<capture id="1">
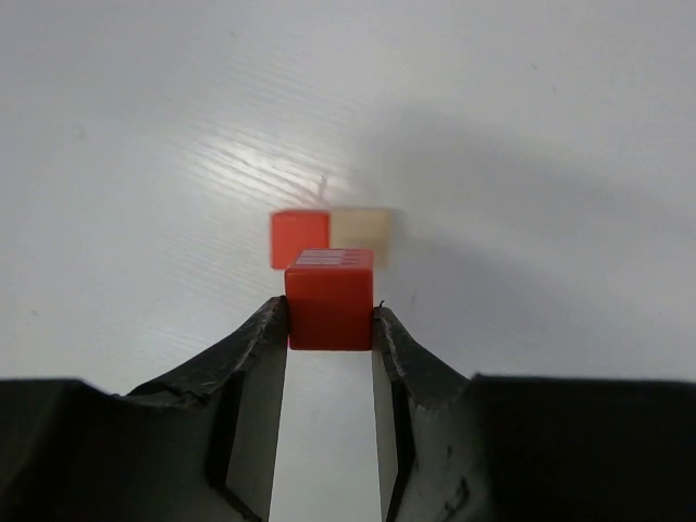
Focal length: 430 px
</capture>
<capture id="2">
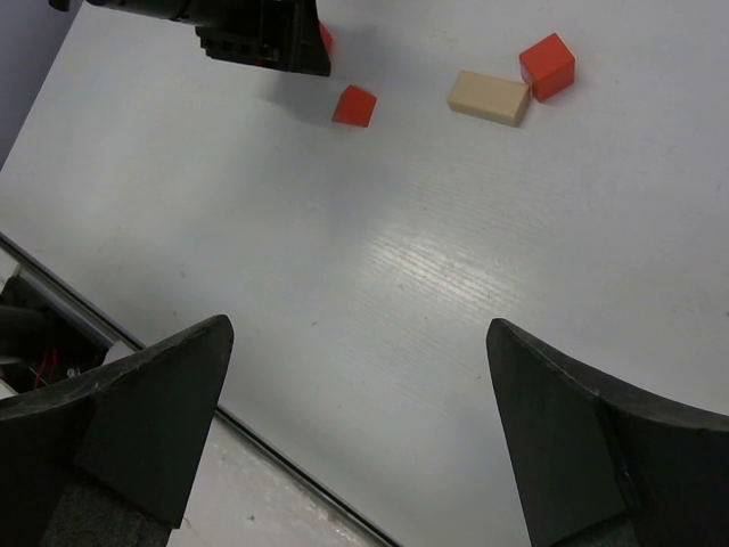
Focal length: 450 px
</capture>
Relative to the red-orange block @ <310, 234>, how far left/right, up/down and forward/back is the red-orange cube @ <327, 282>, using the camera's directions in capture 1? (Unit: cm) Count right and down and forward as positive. 1.2, 2.1, -7.1
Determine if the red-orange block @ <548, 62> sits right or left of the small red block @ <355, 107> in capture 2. right
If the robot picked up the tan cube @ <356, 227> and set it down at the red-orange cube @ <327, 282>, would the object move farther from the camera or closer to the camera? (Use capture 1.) closer
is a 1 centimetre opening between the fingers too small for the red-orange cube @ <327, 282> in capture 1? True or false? True.
